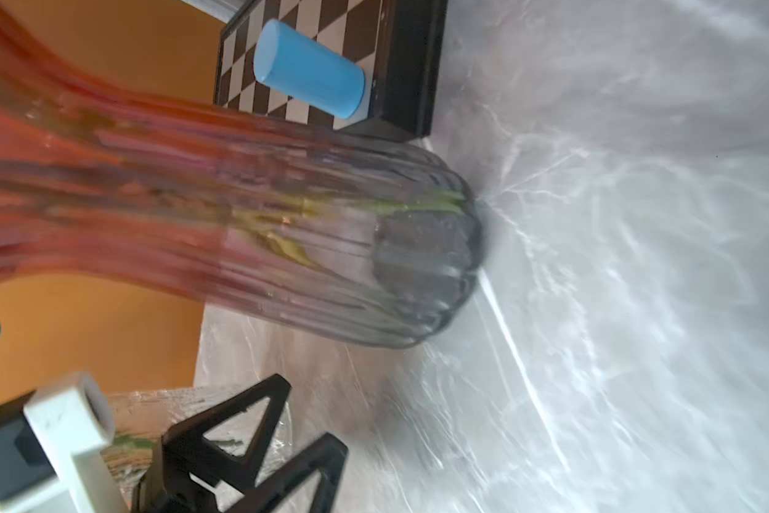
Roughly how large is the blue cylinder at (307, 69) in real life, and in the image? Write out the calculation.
Physical span ≈ 6.2 cm
Opposite edges: (256, 45), (362, 95)
Apparent span = √((362 - 256)² + (95 - 45)²) = 117 px
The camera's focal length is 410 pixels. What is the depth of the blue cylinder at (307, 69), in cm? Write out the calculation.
Distance = focal length × physical span / apparent span = 410 × 6.2 / 117 = 21.7 cm
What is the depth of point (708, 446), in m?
0.139
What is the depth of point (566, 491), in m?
0.174
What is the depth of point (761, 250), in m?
0.132
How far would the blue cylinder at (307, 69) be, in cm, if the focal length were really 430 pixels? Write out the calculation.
Distance = focal length × physical span / apparent span = 430 × 6.2 / 117 = 22.8 cm
